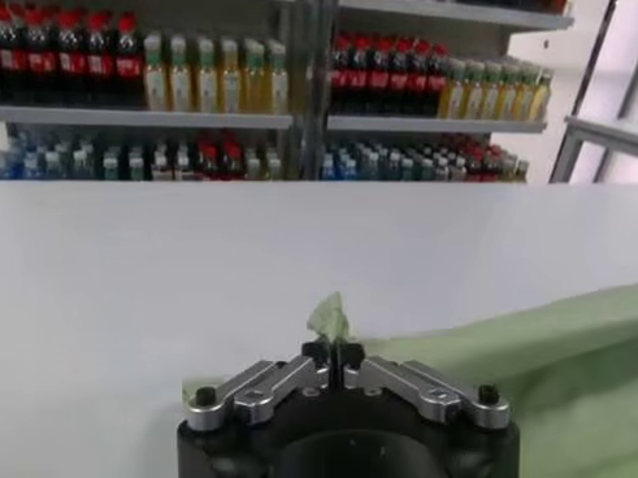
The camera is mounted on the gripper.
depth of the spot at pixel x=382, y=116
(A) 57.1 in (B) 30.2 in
A
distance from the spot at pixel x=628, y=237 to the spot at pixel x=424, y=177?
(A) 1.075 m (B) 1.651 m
A
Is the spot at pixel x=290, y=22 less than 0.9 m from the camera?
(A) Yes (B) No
B
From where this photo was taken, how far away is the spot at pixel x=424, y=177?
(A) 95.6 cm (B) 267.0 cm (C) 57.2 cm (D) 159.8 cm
D
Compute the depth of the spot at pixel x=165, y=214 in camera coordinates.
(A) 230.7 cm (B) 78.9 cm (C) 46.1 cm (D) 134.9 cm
C
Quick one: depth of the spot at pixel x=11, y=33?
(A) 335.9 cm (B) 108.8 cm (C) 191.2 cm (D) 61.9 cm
B
